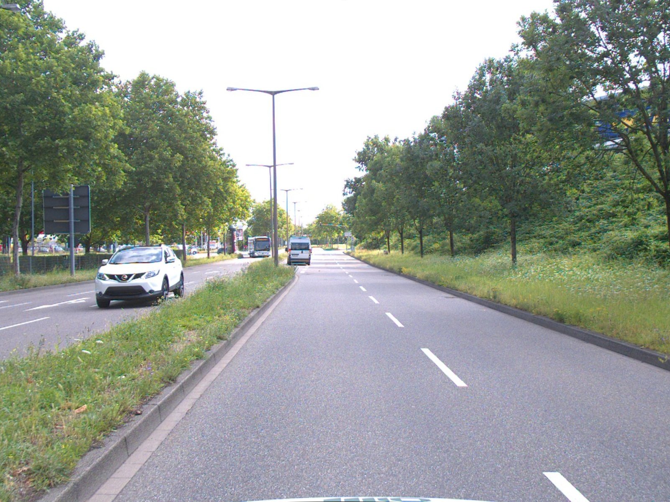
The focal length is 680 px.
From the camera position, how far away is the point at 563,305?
549 inches

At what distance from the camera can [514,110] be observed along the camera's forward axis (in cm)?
1826

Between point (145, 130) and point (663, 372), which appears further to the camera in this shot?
point (145, 130)

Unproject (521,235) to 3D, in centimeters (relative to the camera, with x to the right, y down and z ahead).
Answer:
(1237, -97, 4469)

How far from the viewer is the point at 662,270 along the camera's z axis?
20.7 m

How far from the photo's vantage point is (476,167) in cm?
3191

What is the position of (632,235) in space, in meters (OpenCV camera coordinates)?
(10.86, -0.55, 24.59)

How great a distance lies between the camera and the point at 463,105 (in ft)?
105

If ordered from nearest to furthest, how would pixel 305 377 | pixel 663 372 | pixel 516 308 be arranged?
pixel 305 377 < pixel 663 372 < pixel 516 308

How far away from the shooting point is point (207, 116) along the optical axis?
58.1 meters

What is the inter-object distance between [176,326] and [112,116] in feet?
78.4

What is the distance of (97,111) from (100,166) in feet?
10.7

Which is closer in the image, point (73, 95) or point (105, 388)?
point (105, 388)

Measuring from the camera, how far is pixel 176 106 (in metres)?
57.5

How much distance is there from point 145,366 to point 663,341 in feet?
23.4

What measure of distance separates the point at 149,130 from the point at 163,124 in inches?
74.8

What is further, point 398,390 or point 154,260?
point 154,260

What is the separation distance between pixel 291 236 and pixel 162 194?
13.6 m

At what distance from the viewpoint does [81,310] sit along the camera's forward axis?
17542mm

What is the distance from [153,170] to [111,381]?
47.3 m

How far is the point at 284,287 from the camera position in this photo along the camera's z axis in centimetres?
2413

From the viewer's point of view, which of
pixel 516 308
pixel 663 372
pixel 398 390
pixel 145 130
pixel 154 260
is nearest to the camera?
pixel 398 390

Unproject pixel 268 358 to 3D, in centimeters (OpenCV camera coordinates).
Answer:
(-94, 145, 958)
